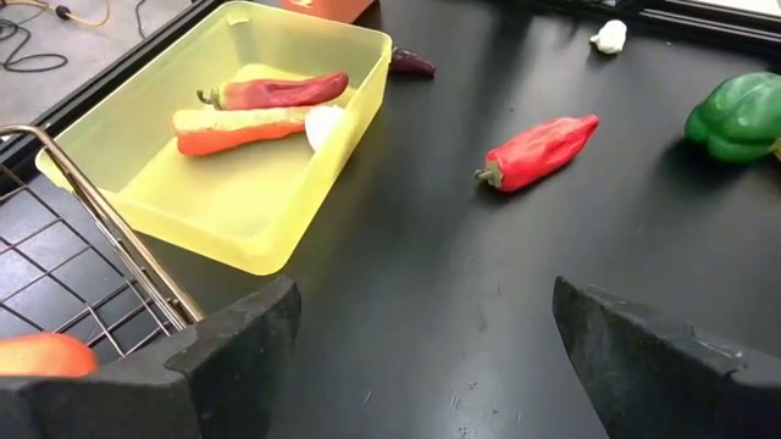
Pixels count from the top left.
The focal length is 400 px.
Bucketing x into two bins where bin 0 is the left half, which does the carrot fall in, column 1 or column 0?
(1) column 0 (2) column 1
Answer: 1
Is the right half of the image free of the carrot?
(1) no (2) yes
Answer: 2
